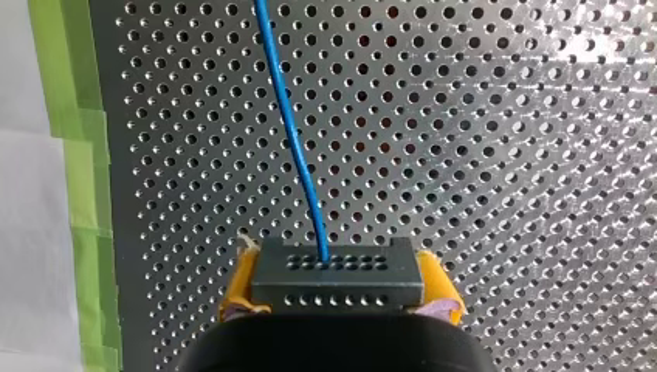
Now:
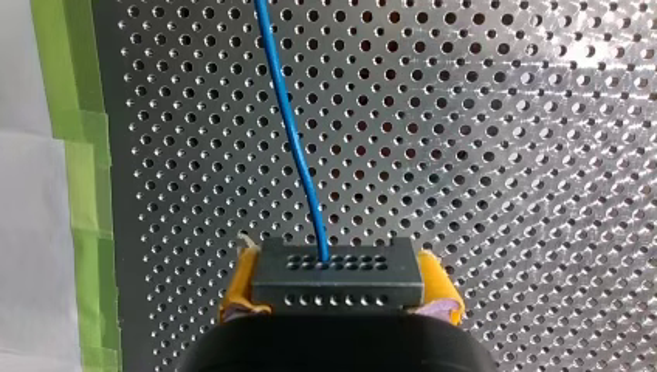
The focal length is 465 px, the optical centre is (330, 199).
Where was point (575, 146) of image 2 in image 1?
[575, 140]
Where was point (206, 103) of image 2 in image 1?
[205, 99]
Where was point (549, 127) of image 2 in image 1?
[549, 122]
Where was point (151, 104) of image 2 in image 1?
[149, 101]
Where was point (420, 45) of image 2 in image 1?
[419, 40]
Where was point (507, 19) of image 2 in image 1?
[506, 13]
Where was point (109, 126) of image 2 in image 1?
[107, 124]
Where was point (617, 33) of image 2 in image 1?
[617, 26]
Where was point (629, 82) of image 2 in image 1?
[629, 76]
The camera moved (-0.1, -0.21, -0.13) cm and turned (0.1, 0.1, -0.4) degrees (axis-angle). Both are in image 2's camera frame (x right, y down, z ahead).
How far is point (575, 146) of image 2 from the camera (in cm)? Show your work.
In image 1: (575, 140)
Lens distortion: small
Without the rotation = (575, 140) rotated by (-0.1, -0.1, 0.4) degrees = (574, 143)
Parallax in y = 143 - 146 = -3 px, too small to triangulate
Depth: about 35.7 cm
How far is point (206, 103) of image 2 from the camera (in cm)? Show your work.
In image 1: (205, 99)
Lens distortion: small
Without the rotation = (205, 99) rotated by (-0.1, -0.1, 0.4) degrees = (205, 99)
Parallax in y = 99 - 103 = -4 px, too small to triangulate
Depth: about 37.8 cm
